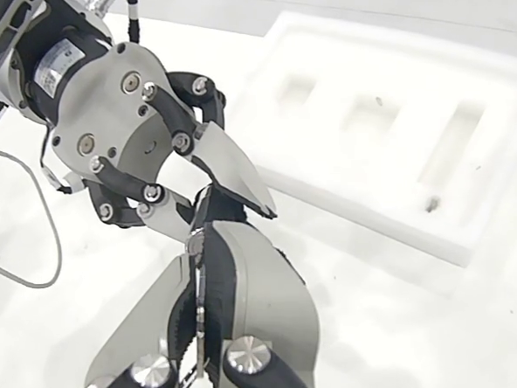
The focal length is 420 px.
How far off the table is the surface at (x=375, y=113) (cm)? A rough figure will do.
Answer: 3
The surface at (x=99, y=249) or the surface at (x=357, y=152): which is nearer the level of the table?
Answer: surface at (x=99, y=249)
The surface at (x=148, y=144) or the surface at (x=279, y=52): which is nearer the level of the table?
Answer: surface at (x=279, y=52)
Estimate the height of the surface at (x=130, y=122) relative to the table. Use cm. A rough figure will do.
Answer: 26
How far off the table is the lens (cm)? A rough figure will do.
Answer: 41
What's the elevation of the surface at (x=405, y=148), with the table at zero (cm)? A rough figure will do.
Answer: 3
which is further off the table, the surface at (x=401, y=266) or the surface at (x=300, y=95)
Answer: surface at (x=300, y=95)
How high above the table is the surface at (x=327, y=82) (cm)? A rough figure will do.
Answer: 3
